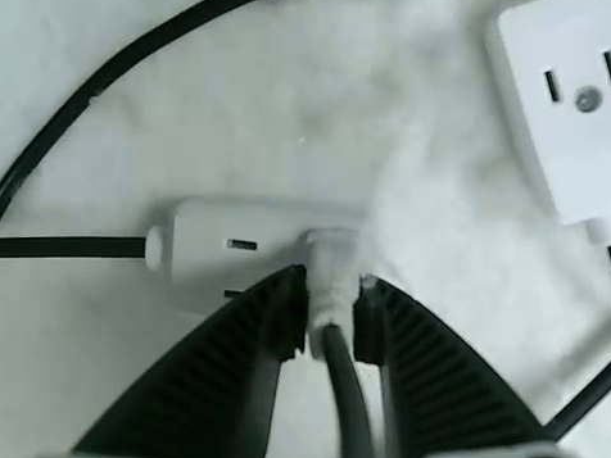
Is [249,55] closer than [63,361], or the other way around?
[249,55]

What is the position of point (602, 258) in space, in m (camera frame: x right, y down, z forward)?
(0.064, 0.006, 0.119)

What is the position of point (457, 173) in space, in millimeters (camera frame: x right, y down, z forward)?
(32, -12, 120)

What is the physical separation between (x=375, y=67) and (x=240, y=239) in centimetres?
4.8

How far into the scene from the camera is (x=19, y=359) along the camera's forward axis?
0.15m

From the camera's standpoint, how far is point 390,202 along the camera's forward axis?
124 mm

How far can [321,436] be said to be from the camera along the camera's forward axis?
0.461 feet

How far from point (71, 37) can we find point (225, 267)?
58 mm

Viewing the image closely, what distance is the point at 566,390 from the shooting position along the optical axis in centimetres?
12.8

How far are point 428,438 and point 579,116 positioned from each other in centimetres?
6.6

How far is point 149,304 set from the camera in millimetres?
139

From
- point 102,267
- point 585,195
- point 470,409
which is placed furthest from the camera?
point 102,267

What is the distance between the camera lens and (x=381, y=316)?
0.381 ft

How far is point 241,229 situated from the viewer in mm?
130

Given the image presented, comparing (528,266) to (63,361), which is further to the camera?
(63,361)

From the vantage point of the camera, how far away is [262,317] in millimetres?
115

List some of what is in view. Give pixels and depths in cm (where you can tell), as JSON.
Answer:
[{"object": "white plug", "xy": [327, 266]}, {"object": "long white socket", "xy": [225, 245], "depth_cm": 13.2}]

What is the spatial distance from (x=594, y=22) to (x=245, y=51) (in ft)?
0.23
